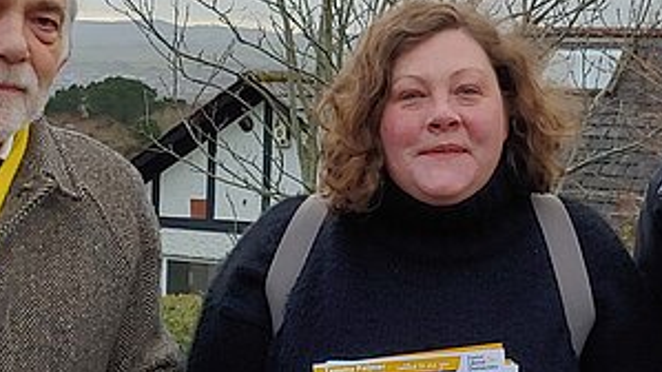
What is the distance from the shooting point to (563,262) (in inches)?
116

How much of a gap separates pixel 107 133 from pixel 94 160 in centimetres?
1027

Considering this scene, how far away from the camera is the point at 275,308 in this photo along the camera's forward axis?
296 cm

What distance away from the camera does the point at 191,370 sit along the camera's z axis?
3.08m

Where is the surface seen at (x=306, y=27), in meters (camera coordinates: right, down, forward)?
(-0.15, -0.97, 7.95)

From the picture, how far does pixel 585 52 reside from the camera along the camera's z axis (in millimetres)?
8430

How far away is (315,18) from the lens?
26.1 ft

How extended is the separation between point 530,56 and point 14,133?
1.22 meters

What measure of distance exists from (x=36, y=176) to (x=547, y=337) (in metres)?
1.18

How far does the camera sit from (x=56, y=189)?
290 centimetres

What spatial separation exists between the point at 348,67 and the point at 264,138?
31.1 feet

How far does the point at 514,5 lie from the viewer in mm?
7643

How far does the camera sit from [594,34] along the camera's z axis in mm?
8177

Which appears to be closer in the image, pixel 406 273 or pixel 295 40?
pixel 406 273

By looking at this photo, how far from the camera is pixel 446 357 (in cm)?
279

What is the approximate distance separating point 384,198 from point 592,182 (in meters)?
8.36

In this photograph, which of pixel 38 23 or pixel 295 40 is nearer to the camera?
pixel 38 23

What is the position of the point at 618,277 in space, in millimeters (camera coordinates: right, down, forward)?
(660, 211, 2951)

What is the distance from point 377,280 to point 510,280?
11.8 inches

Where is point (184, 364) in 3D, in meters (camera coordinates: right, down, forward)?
(-0.36, 0.43, 3.19)

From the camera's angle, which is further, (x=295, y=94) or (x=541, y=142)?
(x=295, y=94)
